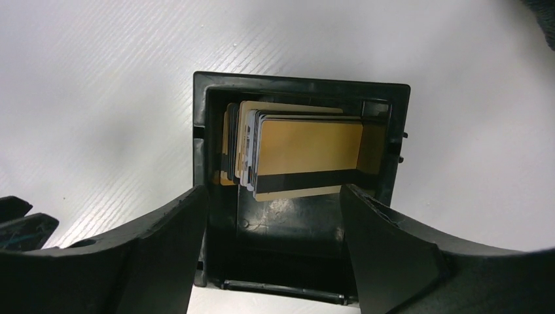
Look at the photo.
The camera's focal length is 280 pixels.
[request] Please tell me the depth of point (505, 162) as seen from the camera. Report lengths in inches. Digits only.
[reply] 8.8
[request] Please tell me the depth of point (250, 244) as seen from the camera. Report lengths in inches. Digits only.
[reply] 10.4
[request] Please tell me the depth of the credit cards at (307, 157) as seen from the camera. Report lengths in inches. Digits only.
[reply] 7.7
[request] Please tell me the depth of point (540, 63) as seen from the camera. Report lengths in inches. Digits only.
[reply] 8.1
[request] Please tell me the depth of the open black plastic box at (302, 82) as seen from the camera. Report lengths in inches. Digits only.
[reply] 6.1
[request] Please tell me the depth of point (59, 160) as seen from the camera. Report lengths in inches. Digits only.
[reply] 10.6
